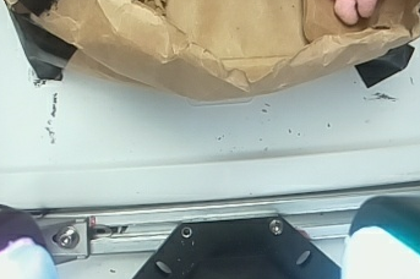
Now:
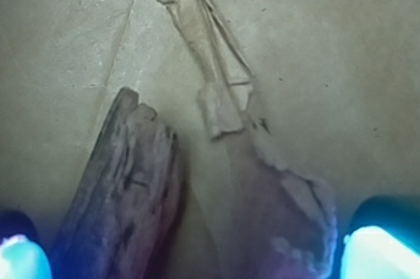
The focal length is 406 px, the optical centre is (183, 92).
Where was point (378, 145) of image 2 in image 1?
[196, 29]
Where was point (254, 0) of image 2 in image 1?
out of view
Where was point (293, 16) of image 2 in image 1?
out of view
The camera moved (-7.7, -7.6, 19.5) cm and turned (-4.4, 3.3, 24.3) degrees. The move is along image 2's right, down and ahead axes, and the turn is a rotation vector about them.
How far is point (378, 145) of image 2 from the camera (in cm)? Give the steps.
In image 1: (196, 29)
Lens distortion: small
Corrected for the turn = (196, 29) rotated by (4.4, -3.3, -24.3) degrees = (139, 3)
Disparity in x = 139 - 378 = -239 px
Pixels from centre = 139 - 183 = -44 px
Depth = (focal length * move right - pixels from centre * move ahead) / disparity = (406 * (-7.7) - (-44) * 19.5) / (-239) = (-3126.2 - (-858)) / (-239) = -2268.2 / (-239) = 9.5 cm
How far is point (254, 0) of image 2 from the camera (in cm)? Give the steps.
In image 1: out of view, so can't triangulate
Depth by eye: about 9.2 cm
